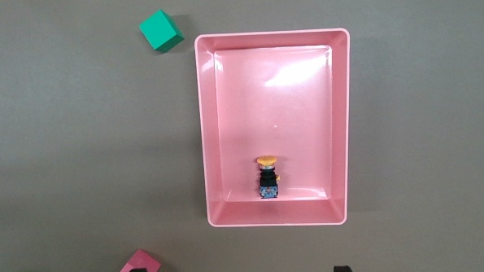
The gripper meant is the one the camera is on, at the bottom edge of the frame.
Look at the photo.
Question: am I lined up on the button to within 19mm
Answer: no

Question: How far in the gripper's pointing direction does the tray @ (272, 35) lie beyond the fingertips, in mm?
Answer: 359

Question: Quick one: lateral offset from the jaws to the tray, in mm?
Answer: right 31

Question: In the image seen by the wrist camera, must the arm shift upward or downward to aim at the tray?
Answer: up

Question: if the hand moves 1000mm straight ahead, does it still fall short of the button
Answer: no

